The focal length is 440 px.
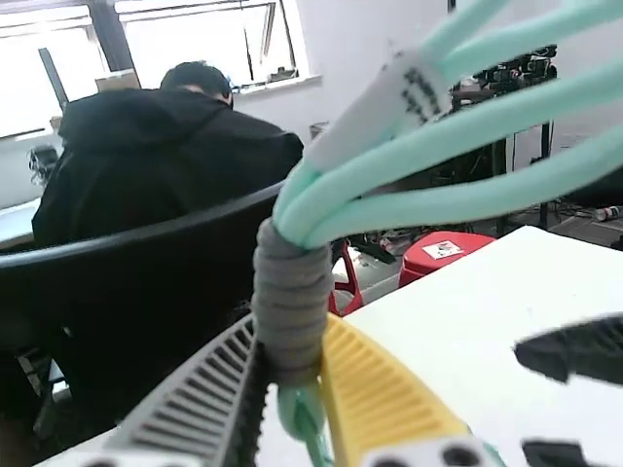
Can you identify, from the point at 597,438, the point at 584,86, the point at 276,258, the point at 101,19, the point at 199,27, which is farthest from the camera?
the point at 199,27

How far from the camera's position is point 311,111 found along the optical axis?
2690 mm

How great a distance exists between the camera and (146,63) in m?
2.382

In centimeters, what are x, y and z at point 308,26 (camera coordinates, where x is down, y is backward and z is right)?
(-119.9, -254.6, -2.4)

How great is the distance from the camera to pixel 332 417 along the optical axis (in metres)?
0.094

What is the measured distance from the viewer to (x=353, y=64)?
2.609m

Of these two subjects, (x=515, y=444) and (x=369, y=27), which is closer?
(x=515, y=444)

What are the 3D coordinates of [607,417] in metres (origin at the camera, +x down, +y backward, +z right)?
(0.164, -0.390, 0.264)

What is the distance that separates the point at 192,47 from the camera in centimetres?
242.6

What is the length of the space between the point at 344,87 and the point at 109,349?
2.319m

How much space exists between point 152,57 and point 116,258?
7.048 ft

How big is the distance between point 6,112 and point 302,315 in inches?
90.84

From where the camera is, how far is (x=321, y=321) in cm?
11.0

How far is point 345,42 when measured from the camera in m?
2.569

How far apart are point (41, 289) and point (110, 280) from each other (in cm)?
8.1

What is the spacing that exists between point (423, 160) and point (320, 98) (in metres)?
2.719

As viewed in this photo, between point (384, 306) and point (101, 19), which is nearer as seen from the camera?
point (384, 306)

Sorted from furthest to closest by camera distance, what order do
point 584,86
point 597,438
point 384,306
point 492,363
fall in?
point 384,306, point 492,363, point 597,438, point 584,86

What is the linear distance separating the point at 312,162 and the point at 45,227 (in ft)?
2.580

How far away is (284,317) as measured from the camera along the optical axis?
0.353 ft

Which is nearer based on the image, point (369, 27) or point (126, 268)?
point (126, 268)

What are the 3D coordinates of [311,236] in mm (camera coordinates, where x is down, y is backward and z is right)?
(1, -95, 0)

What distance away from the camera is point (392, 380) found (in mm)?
95
